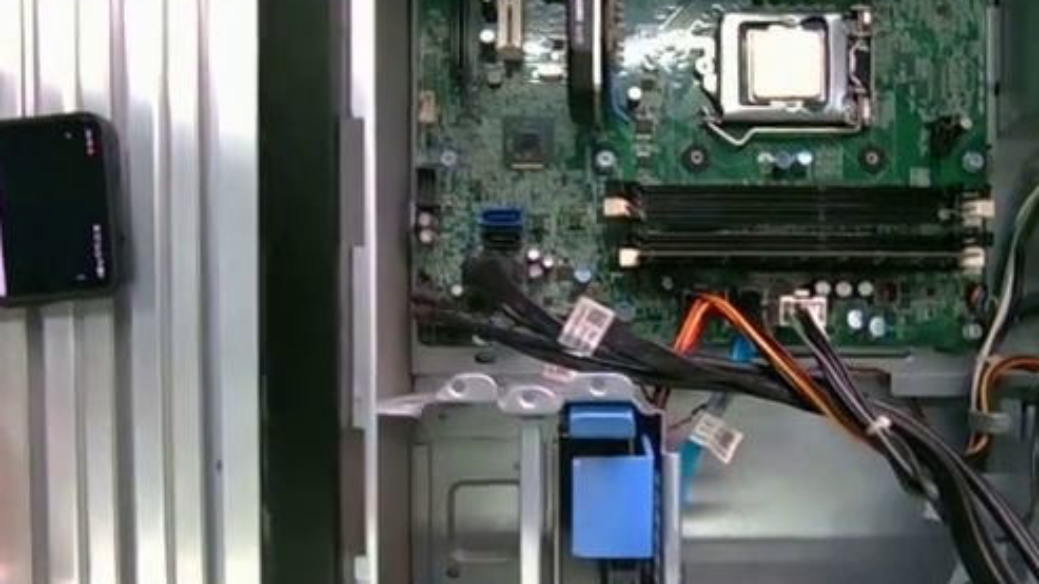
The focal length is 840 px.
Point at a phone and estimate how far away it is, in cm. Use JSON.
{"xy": [15, 213], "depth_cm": 36.0}
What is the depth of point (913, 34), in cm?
35.4
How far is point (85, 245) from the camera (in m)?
0.36
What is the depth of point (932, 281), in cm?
35.6
